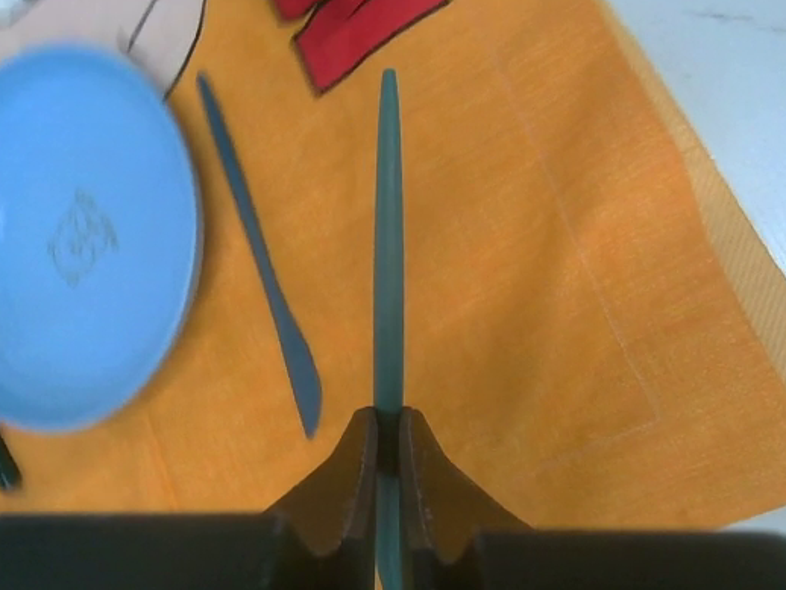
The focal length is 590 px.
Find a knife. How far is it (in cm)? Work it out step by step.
Pixel: (257, 258)
Edges: (213, 88), (318, 424)
Size in pixels = sqrt((318 - 213)^2 + (424 - 88)^2) = 352 px
Actual size: about 17.5 cm
Distance from the camera = focal length * actual size / size in pixels = 590 * 17.5 / 352 = 29.3 cm
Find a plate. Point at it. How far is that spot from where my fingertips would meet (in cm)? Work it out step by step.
Where the fingertips would meet: pixel (386, 419), depth: about 14.9 cm
Plate: pixel (49, 235), depth: about 33.2 cm
Forward = object depth - fingertip depth = 33.2 - 14.9 = 18.3 cm
Right of the fingertips: about -19.2 cm
Down from the fingertips: about -8.2 cm
Total distance = sqrt(forward^2 + right^2 + down^2) = sqrt(18.3^2 + (-19.2)^2 + (-8.2)^2) = 27.8 cm
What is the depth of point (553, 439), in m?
0.240
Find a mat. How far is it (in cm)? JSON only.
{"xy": [572, 281], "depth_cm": 23.5}
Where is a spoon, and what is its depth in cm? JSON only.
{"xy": [387, 235], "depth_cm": 14.4}
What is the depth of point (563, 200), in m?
0.236
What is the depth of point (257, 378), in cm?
28.8
